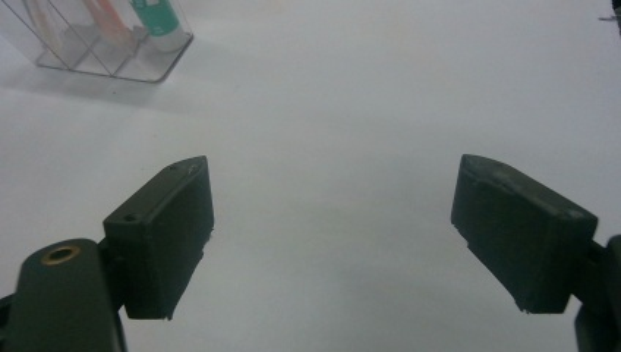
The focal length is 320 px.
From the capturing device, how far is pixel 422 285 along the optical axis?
14.5 centimetres

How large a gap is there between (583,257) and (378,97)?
0.16 meters

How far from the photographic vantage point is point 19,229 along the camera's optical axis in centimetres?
18.3

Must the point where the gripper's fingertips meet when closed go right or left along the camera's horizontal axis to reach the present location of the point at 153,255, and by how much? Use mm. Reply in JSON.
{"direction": "left", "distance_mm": 42}

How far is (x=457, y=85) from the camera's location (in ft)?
0.67

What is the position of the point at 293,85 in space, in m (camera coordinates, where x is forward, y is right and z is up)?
(0.219, -0.011, 0.062)

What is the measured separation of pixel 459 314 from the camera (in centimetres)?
13.8

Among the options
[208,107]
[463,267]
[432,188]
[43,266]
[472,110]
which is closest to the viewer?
[43,266]

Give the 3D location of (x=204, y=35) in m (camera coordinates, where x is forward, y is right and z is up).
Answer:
(0.258, -0.086, 0.114)

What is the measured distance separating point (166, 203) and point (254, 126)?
137 mm

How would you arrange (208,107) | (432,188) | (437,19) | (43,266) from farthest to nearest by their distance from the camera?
(437,19)
(208,107)
(432,188)
(43,266)

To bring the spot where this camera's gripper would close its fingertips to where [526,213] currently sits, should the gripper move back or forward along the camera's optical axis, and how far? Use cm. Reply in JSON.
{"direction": "back", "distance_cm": 4.0}

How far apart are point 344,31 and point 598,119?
170mm

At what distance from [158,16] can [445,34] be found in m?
0.21

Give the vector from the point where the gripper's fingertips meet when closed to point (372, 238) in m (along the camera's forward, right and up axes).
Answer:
(0.046, 0.022, -0.025)

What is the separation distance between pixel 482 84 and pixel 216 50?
0.633 feet

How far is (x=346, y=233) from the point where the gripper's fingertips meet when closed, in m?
0.06

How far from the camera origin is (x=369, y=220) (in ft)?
0.54

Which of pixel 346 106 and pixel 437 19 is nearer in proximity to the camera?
pixel 346 106

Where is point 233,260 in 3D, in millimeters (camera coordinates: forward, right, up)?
(161, -39, -43)

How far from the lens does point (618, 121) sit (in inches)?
6.99

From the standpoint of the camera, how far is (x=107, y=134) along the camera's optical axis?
0.21m

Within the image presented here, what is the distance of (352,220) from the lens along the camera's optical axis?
0.17 meters

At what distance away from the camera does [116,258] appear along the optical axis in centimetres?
6.7

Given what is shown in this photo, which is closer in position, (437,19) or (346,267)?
(346,267)

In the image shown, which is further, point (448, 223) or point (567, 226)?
point (448, 223)

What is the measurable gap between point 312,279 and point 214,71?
16.8 cm
